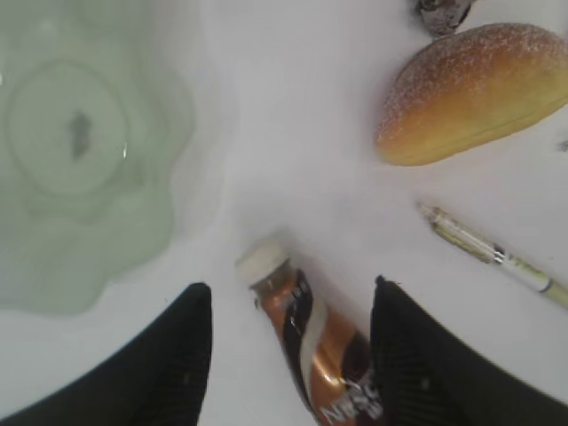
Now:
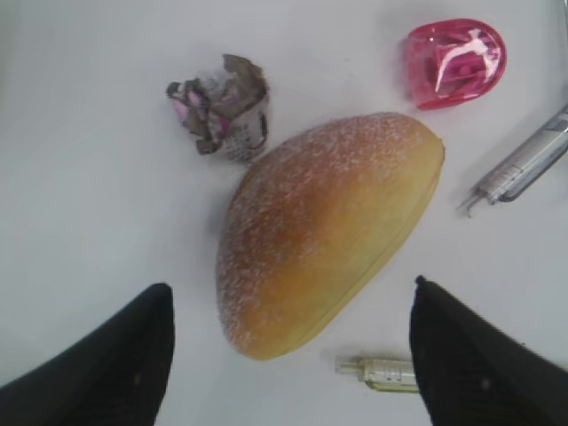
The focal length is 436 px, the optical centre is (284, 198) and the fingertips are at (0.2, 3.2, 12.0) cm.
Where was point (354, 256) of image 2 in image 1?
[499, 109]
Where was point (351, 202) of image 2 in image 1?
[518, 72]
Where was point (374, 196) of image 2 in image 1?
[533, 77]
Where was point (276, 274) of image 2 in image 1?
[448, 93]
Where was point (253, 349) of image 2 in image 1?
[394, 142]
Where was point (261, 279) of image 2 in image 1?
[436, 92]
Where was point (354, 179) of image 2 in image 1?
[529, 59]
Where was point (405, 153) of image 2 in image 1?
[565, 64]
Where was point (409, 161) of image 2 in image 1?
[566, 69]
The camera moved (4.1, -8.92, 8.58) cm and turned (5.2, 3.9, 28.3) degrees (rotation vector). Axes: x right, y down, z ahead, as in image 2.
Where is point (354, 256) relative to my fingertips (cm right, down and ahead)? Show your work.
In image 1: (499, 109)
Lens distortion: small
With the camera's turn undone = (499, 109) rotated by (-5.2, -3.9, -28.3) degrees = (405, 71)
Parallax in y = 71 - 256 = -185 px
Pixels from centre = 71 - 198 = -127 px
Depth = (focal length * move down - pixels from centre * move ahead) / parallax = (436 * (-8.92) - (-127) * 8.58) / (-185) = (-3889.12 - (-1089.66)) / (-185) = -2799.46 / (-185) = 15.1 cm
Right of the camera = (x - centre x) * depth / focal length = (354 - 284) * 15.1 / 436 = 2.4 cm
Down from the camera = (y - centre y) * depth / focal length = (256 - 198) * 15.1 / 436 = 2.0 cm
From the fingertips = (right, down, depth) - fingertips = (2.4, 2.0, 15.1) - (0.2, 3.2, 12.0) = (2.2, -1.2, 3.1) cm
Between the fingers? no
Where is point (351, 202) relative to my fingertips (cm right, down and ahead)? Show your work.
In image 1: (518, 72)
Lens distortion: small
With the camera's turn undone = (518, 72) rotated by (-5.2, -3.9, -28.3) degrees = (403, 33)
Parallax in y = 33 - 202 = -169 px
Pixels from centre = 33 - 198 = -165 px
Depth = (focal length * move down - pixels from centre * move ahead) / parallax = (436 * (-8.92) - (-165) * 8.58) / (-169) = (-3889.12 - (-1415.7)) / (-169) = -2473.42 / (-169) = 14.6 cm
Right of the camera = (x - centre x) * depth / focal length = (351 - 284) * 14.6 / 436 = 2.2 cm
Down from the camera = (y - centre y) * depth / focal length = (202 - 198) * 14.6 / 436 = 0.1 cm
From the fingertips = (right, down, depth) - fingertips = (2.2, 0.1, 14.6) - (0.2, 3.2, 12.0) = (2.0, -3.1, 2.6) cm
Between the fingers? no
